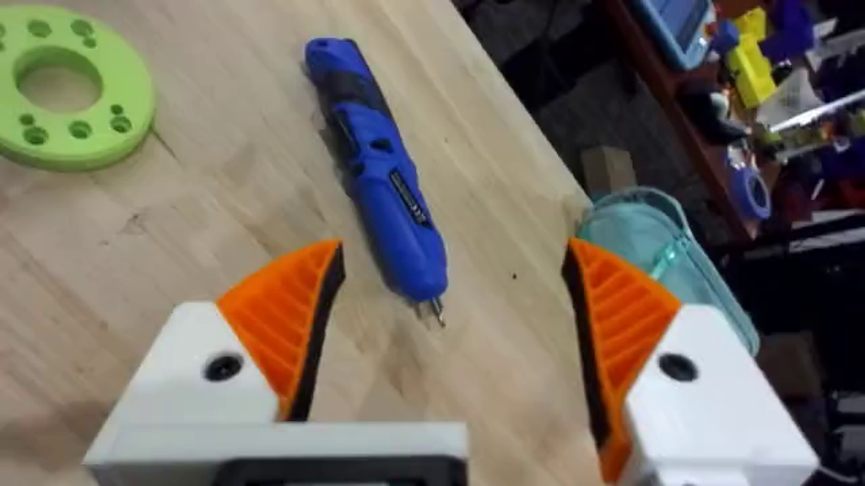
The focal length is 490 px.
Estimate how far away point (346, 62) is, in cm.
19.1
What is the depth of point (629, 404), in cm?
10.7
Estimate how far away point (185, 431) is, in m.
0.096
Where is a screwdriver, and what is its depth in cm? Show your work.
Location: (380, 166)
Opposite edges: (328, 38), (428, 302)
Apparent size = √((428 - 328)² + (302 - 38)²) = 282 px
Actual size ≈ 11.6 cm
Depth = focal length × actual size / apparent size = 490 × 11.6 / 282 = 20.2 cm
